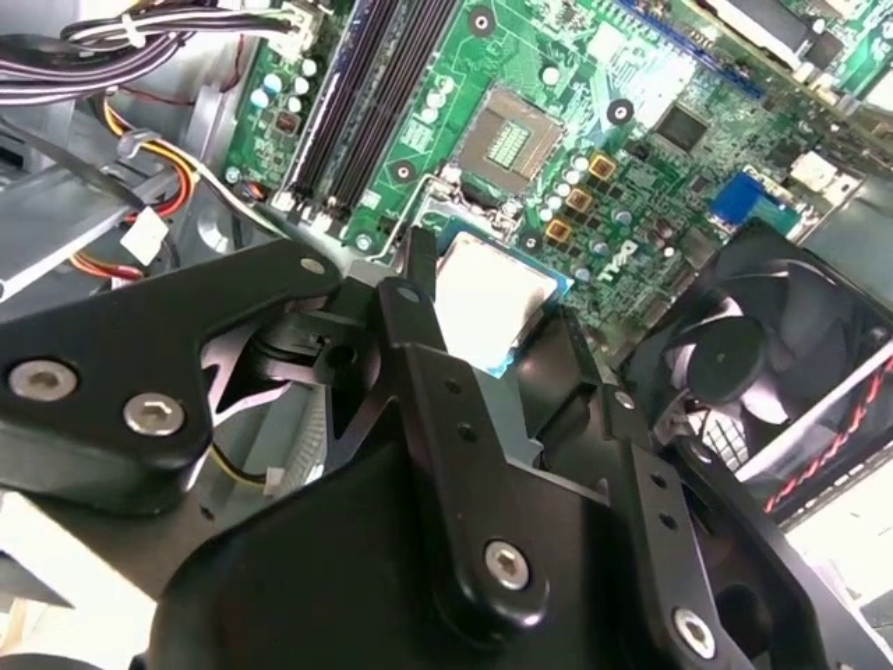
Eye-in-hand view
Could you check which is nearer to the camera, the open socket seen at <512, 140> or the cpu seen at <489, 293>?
the cpu

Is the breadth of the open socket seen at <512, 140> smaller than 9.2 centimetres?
yes

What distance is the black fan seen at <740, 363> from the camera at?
20.0 centimetres

